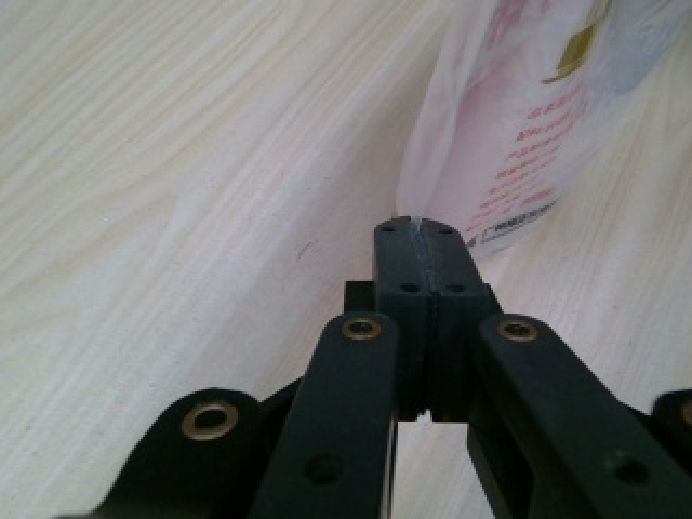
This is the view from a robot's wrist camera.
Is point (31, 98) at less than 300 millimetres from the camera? Yep
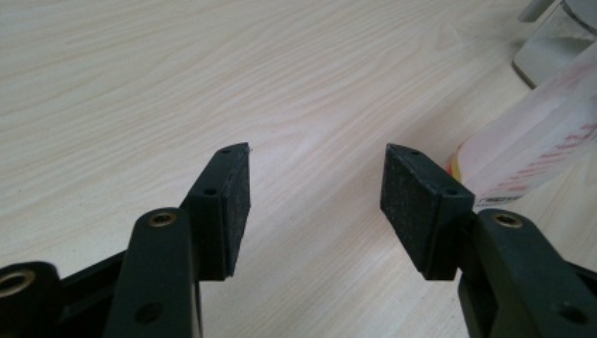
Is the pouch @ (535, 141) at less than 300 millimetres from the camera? Yep
